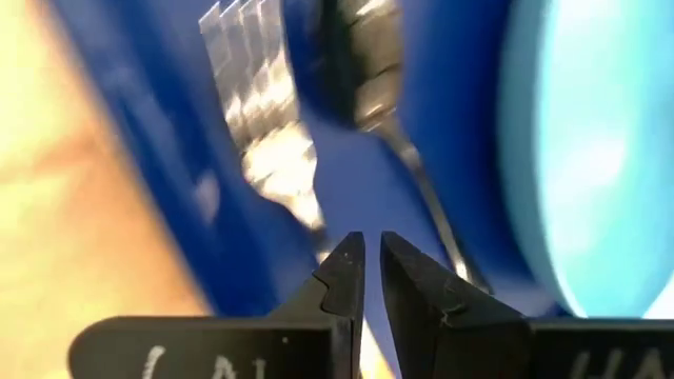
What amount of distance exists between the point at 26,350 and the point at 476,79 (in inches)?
7.16

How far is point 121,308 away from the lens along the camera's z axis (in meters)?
0.09

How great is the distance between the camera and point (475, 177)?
16.6cm

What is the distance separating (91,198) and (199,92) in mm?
39

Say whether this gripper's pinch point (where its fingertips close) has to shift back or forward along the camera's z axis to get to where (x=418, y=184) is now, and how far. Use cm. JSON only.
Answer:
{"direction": "forward", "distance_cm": 3.8}

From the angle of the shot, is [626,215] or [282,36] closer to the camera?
[282,36]

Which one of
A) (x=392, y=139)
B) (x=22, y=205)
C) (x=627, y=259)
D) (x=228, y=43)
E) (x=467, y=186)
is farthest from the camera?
(x=627, y=259)

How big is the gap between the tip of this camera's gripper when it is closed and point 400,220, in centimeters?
3.9

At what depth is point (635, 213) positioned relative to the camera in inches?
9.36

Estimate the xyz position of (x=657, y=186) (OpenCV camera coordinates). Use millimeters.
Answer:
(227, -5, 241)

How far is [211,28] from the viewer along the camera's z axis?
0.311 ft

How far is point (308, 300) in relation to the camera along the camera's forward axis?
0.06 meters

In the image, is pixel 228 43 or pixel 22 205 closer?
pixel 22 205

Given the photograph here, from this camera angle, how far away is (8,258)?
7.6 cm

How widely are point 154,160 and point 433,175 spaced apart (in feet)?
0.36

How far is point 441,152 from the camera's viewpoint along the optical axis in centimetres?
15.3

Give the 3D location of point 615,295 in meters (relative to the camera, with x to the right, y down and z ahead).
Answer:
(0.177, 0.065, 0.216)

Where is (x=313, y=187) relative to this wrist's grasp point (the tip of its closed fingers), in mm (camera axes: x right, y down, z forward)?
(-19, -21, 11)

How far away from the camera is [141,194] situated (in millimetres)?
90

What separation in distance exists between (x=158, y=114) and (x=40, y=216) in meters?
0.04

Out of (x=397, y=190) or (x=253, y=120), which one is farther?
(x=397, y=190)

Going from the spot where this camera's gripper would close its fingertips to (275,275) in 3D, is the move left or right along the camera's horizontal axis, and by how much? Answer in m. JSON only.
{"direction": "left", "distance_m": 0.032}

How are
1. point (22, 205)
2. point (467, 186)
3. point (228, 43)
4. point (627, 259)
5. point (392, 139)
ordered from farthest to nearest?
1. point (627, 259)
2. point (467, 186)
3. point (392, 139)
4. point (228, 43)
5. point (22, 205)

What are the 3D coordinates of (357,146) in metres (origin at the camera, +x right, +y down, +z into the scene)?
(0.007, -0.018, 0.129)

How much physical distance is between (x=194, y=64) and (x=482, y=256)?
158 millimetres

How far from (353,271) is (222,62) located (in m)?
0.07

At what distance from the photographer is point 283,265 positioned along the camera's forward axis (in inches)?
4.61
